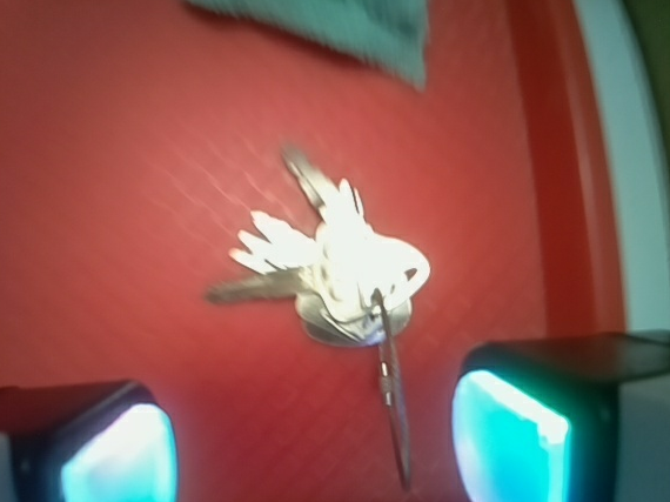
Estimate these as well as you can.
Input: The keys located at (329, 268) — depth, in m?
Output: About 0.124 m.
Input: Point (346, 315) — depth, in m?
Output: About 0.122 m.
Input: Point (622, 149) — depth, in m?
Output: About 0.143 m.
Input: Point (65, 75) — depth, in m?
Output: About 0.125 m.
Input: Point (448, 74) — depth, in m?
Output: About 0.136 m.
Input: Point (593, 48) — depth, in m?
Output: About 0.145 m.
